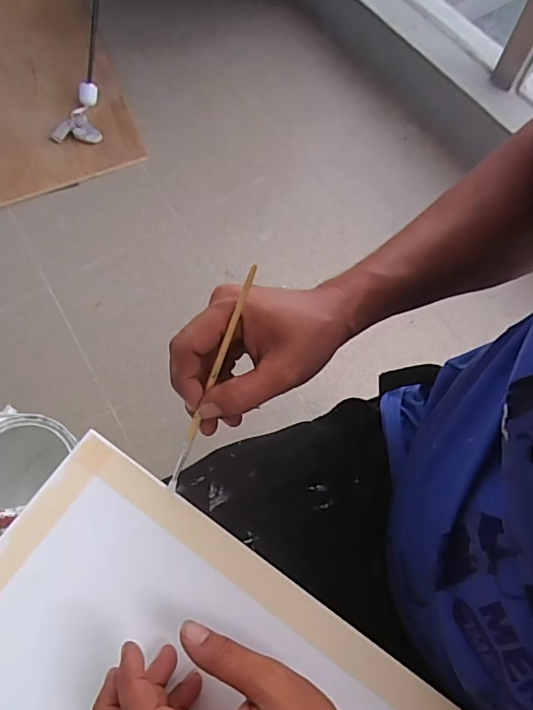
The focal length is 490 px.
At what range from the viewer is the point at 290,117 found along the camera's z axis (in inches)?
44.74

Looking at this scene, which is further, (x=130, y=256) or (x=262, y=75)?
(x=262, y=75)

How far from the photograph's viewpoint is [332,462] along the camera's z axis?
0.413 metres

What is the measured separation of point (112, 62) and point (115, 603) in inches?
48.66

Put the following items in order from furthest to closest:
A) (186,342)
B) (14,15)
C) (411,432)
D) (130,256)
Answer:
(14,15) > (130,256) > (411,432) > (186,342)

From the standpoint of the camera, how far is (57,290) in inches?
37.48

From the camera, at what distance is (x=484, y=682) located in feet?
0.981

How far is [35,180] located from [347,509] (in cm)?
100.9

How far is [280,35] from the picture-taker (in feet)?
3.907

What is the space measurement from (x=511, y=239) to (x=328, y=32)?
1.042 meters

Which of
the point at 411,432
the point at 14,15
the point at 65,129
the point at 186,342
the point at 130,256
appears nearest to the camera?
the point at 186,342

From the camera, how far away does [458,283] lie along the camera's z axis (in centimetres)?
40.4

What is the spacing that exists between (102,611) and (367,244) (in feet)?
2.786

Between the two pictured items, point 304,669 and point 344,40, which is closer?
point 304,669

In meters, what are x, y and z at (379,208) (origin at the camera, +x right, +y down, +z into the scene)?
(0.222, -0.294, 1.047)

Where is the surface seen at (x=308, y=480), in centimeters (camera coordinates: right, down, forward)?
(3.2, 10.2, 39.7)

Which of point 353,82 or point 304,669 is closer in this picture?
point 304,669

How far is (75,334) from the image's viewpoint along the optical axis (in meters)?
0.902

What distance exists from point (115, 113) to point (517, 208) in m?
1.012

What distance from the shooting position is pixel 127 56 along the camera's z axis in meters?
1.190

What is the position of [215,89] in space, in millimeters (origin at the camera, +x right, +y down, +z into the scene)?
(-125, -621, 1182)

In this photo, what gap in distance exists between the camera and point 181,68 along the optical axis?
1.207 m

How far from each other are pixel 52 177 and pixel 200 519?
96.4cm
